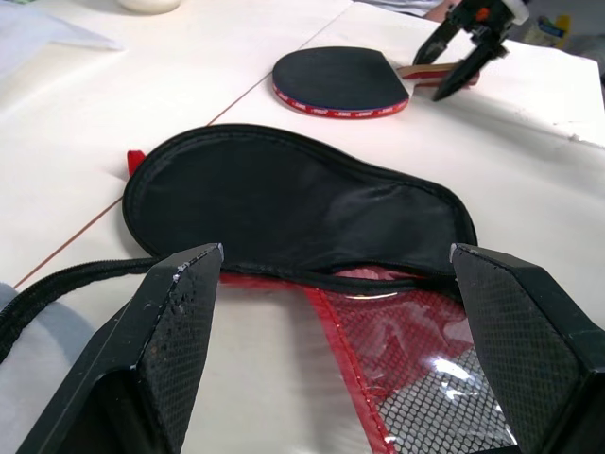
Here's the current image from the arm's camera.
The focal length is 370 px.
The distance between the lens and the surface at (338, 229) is 279 mm.
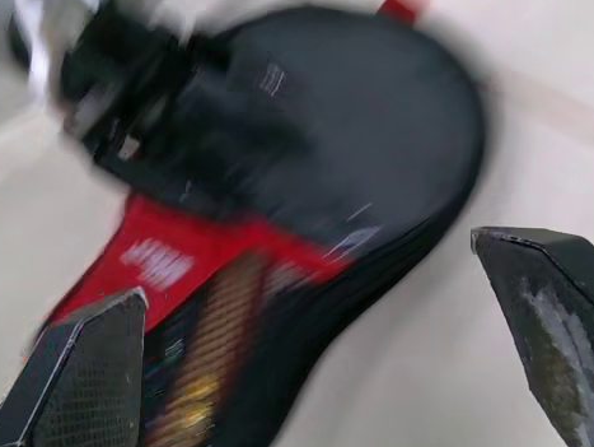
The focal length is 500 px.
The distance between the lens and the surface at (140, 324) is 101 mm.
